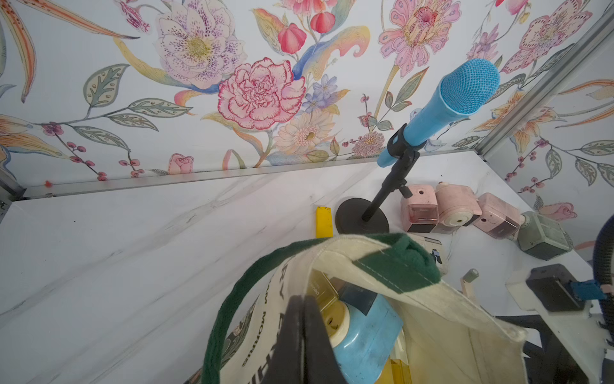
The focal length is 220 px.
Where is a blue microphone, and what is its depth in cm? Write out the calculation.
Location: (465, 88)
Endpoints: (437, 84), (460, 118)
Size in the image = sqrt((460 - 437)^2 + (118 - 84)^2) = 41 px
Physical size ≈ 4.1 cm
Distance = focal length * physical size / size in the image = 220 * 4.1 / 41 = 22.0 cm
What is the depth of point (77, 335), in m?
0.269
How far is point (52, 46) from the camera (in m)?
0.264
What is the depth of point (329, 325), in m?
0.201
